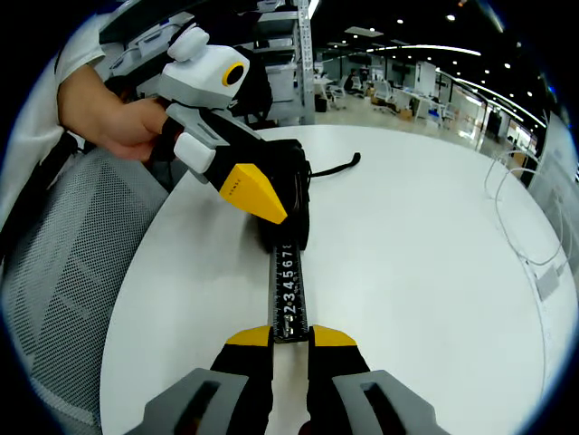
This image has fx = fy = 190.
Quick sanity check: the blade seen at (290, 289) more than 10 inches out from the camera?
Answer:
Nope.
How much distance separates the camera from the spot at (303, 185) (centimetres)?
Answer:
Roughly 14.9 centimetres.
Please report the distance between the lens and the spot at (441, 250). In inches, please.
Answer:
Roughly 6.6 inches.
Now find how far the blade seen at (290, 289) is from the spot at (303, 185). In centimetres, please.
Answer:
Roughly 8.0 centimetres.
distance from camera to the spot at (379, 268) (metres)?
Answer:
Roughly 0.162 metres.
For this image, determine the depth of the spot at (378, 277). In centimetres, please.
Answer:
Roughly 15.6 centimetres.
